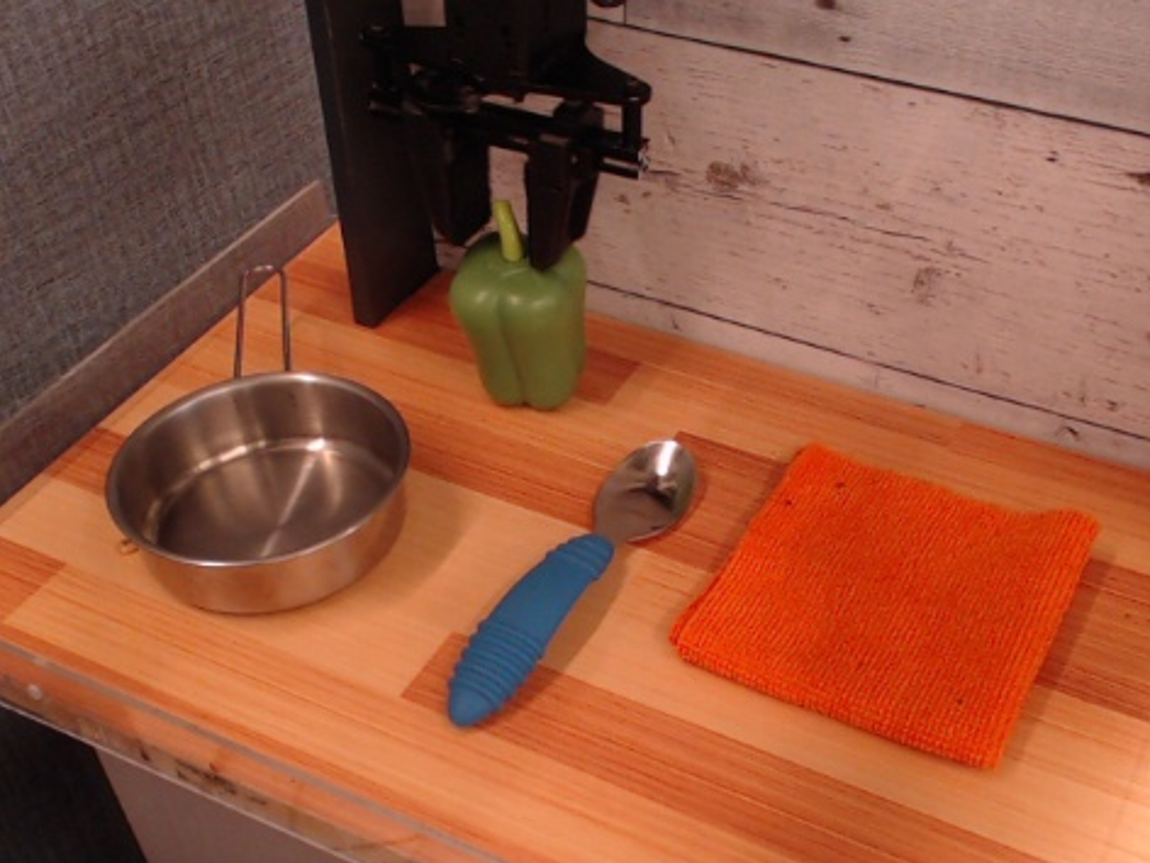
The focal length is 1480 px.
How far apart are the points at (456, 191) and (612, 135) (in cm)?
6.3
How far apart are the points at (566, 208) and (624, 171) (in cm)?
2.4
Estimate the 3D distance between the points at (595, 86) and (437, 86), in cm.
5.8
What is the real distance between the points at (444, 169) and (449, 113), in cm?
1.9
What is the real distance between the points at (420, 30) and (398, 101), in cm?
2.4
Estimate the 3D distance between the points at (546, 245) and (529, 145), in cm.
3.8
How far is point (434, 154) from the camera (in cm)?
50.0
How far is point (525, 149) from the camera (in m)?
0.495
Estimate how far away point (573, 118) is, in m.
0.479
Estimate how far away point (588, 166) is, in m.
0.489
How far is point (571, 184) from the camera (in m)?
0.488
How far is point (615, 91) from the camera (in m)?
0.470
